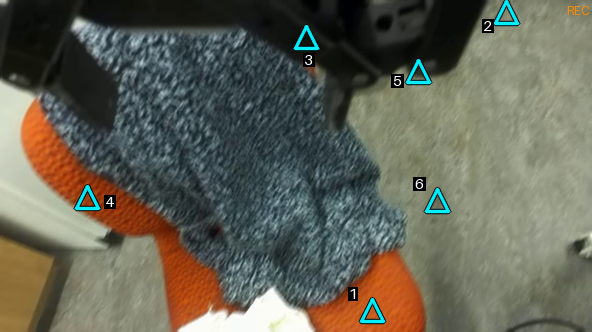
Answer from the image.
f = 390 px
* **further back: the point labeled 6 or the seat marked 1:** The point labeled 6.
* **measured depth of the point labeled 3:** 9.0 centimetres.
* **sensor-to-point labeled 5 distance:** 11.0 centimetres.
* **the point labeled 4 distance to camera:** 64.2 centimetres.
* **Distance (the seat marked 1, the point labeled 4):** 56.7 centimetres.
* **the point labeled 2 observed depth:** 172.9 centimetres.
